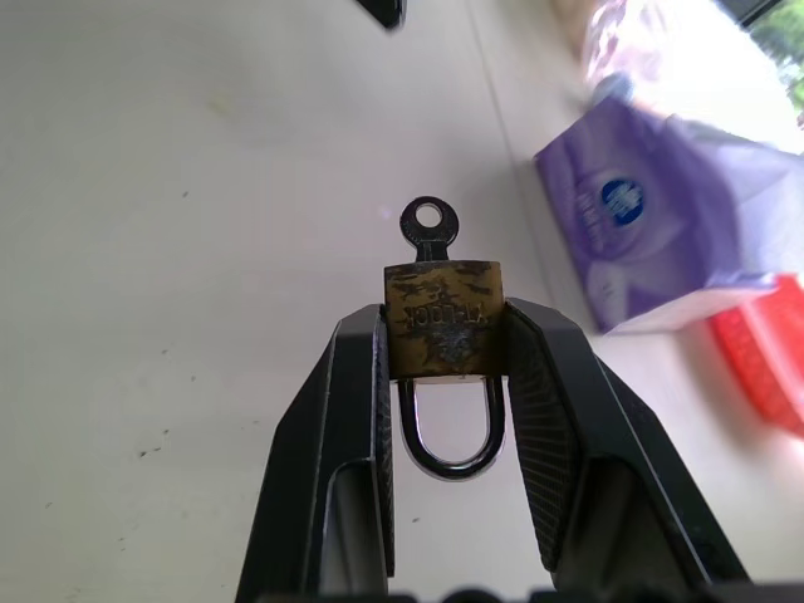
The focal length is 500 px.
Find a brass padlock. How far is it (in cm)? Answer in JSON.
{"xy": [445, 304], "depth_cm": 9.5}
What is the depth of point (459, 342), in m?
0.093
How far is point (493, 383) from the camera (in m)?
0.093
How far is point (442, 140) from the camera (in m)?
0.271
